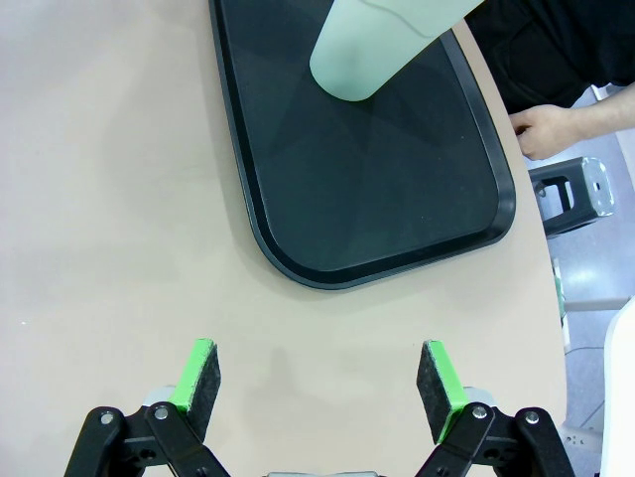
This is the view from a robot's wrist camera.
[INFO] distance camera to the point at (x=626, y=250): 1823mm.
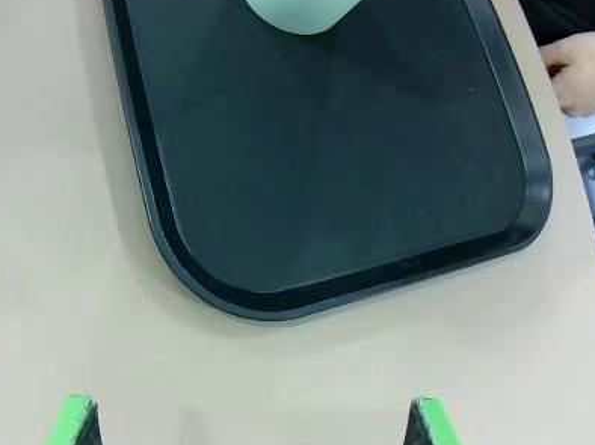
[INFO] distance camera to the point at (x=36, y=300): 228mm.
